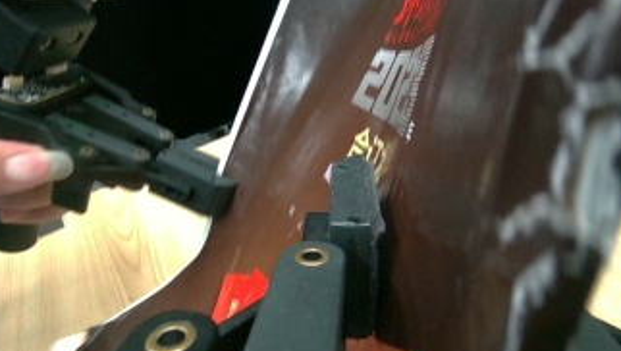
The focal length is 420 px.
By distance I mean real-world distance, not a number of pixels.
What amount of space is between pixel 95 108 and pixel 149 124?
24mm

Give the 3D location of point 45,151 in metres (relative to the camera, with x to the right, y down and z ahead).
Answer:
(-0.103, -0.010, 0.172)

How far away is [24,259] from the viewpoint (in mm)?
371

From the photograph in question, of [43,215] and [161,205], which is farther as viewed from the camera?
[161,205]

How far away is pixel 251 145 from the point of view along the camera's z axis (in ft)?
0.666

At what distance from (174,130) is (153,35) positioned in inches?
12.22

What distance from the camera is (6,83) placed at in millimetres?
177

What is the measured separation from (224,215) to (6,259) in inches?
10.69

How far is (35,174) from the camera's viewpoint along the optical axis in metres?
0.168

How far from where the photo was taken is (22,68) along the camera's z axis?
172 millimetres

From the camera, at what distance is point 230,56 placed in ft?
4.536

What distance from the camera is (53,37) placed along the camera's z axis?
0.560ft

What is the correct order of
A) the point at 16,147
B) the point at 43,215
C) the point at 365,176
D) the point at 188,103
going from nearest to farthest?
1. the point at 365,176
2. the point at 16,147
3. the point at 43,215
4. the point at 188,103

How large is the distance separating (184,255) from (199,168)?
15.5 centimetres

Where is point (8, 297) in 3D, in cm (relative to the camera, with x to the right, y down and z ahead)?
(-22.5, 9.2, 33.6)

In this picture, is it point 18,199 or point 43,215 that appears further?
point 43,215

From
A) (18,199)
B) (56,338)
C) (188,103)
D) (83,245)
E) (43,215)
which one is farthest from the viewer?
(188,103)

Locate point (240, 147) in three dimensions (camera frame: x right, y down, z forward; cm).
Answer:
(-3.4, -1.4, 20.9)

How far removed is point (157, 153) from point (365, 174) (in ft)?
0.457

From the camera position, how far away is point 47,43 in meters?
0.173

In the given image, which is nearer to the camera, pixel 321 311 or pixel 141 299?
pixel 321 311

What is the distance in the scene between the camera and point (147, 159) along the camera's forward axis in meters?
0.189

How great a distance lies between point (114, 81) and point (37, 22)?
117.6cm
